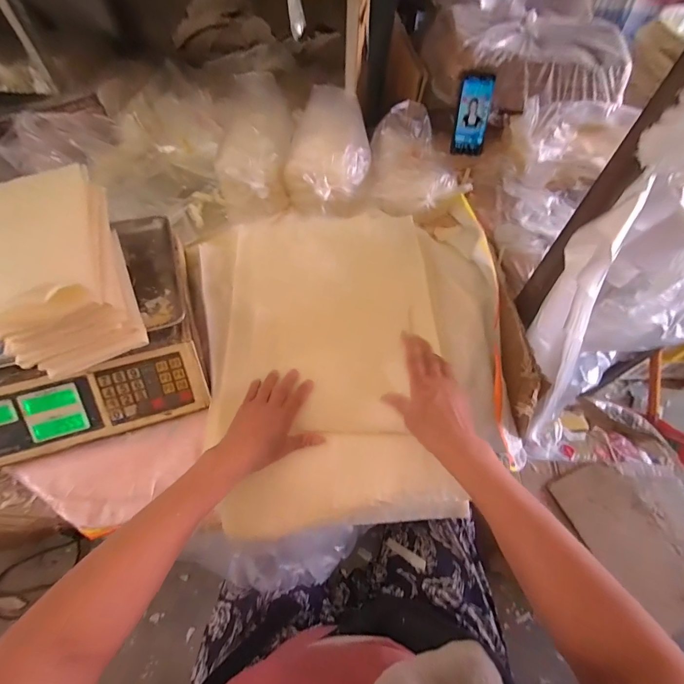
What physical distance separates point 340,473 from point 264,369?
194 millimetres

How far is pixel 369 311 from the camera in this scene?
0.57 meters

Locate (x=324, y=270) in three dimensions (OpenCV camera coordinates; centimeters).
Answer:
(-3.2, -12.9, 60.5)

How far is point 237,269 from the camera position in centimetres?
60.4

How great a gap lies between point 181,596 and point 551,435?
102.9cm

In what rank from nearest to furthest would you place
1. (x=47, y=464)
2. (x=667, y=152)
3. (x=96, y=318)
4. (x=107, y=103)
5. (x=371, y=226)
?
(x=667, y=152)
(x=96, y=318)
(x=47, y=464)
(x=371, y=226)
(x=107, y=103)

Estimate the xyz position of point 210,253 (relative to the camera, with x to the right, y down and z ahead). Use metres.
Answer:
(-0.242, -0.164, 0.620)

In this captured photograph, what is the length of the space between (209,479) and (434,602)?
0.33 metres

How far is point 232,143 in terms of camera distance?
65.4cm

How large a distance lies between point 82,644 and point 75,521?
19.1 centimetres

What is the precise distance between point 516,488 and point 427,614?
0.23m

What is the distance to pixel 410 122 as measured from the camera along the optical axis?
77.6 cm

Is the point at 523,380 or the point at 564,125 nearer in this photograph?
the point at 523,380

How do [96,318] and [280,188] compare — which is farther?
[280,188]

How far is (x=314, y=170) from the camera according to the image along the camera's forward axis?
651 mm

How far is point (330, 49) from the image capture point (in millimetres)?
1092

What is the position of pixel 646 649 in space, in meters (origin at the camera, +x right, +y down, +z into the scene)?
(0.200, 0.203, 0.221)

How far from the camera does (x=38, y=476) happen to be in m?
0.44

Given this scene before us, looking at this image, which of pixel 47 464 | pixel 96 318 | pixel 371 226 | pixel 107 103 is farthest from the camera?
pixel 107 103

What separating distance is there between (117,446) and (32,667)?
0.27 m

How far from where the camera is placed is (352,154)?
0.66 metres

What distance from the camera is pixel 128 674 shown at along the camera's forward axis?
729mm

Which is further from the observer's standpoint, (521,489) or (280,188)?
(280,188)
